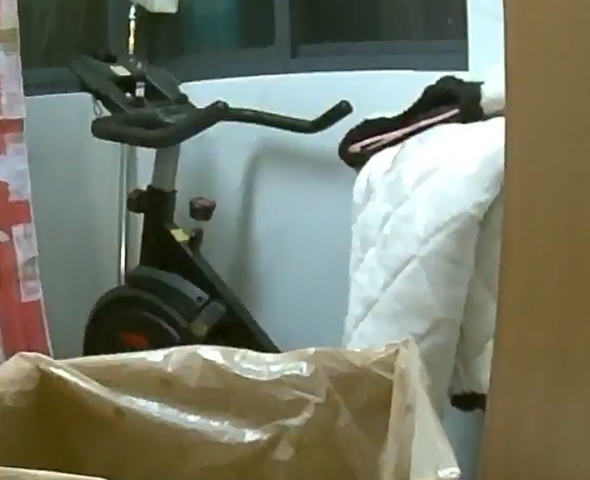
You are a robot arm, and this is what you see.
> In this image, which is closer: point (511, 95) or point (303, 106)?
point (511, 95)
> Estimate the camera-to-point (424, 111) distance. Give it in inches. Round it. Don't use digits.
forty-two inches
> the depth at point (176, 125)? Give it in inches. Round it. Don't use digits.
forty-two inches
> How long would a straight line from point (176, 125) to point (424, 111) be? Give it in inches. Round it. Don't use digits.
fifteen inches
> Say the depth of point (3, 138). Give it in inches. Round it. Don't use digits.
forty-six inches
